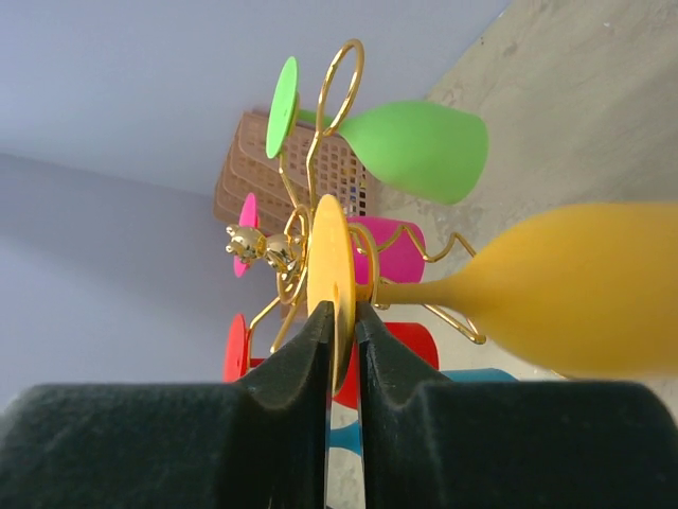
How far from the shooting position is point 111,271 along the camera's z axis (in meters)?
0.933

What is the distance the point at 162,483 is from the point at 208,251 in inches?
41.94

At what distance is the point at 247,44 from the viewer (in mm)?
632

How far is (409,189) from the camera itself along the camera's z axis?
0.362 m

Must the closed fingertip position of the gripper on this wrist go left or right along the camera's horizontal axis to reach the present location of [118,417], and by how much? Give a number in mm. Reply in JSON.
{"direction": "left", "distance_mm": 17}

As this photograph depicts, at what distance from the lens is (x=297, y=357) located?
0.090m

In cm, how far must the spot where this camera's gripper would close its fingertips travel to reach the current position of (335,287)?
0.6

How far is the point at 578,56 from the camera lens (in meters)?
0.439

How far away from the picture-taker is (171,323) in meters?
0.956

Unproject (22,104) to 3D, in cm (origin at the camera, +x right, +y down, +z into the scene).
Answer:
(-59.8, -28.7, 75.9)

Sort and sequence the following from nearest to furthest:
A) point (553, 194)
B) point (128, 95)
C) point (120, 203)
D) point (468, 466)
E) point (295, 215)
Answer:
point (468, 466)
point (295, 215)
point (553, 194)
point (128, 95)
point (120, 203)

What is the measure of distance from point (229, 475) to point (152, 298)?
1.023 m

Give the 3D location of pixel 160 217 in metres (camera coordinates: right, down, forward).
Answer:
(-0.454, -0.103, 1.012)

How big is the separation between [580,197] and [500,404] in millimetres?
449

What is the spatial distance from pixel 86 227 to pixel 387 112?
861 mm

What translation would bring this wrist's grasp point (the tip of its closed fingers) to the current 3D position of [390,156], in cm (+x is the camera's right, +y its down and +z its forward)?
(3.8, -10.1, 19.3)

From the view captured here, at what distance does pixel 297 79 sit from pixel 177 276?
2.663 feet

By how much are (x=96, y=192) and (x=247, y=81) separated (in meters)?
0.508

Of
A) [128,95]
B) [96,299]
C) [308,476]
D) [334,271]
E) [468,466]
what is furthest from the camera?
[96,299]

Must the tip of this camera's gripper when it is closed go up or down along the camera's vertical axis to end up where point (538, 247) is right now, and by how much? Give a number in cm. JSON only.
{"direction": "up", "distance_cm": 2.1}

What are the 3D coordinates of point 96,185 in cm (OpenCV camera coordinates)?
(-58.4, -17.6, 96.6)

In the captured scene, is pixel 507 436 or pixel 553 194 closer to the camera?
pixel 507 436

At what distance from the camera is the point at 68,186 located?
3.077ft

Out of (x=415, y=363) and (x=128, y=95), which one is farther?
(x=128, y=95)

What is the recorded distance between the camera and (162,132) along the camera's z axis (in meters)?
0.835

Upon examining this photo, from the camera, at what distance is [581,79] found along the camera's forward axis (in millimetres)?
432

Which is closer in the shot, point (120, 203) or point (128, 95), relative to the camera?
point (128, 95)
